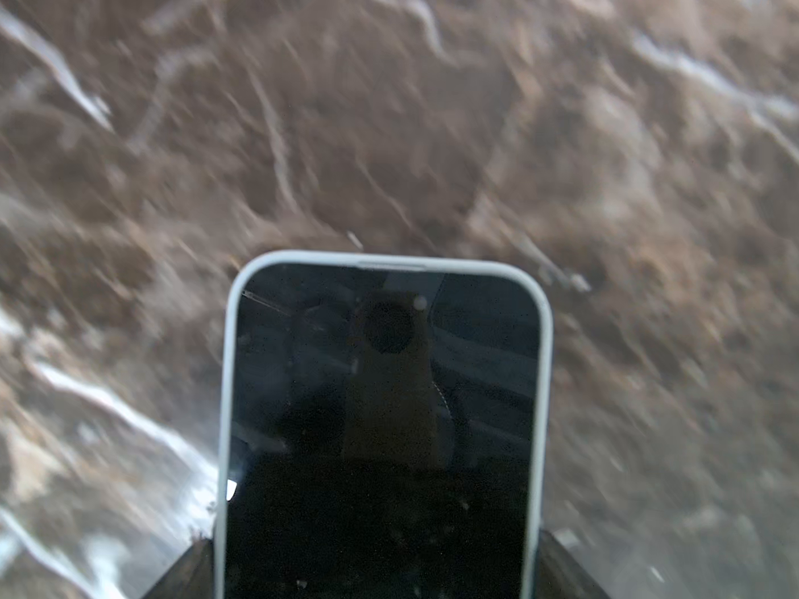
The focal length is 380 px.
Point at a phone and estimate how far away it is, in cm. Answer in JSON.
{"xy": [390, 356], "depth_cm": 9.0}
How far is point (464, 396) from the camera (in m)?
0.089
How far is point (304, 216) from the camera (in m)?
0.097
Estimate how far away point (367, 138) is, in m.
0.096
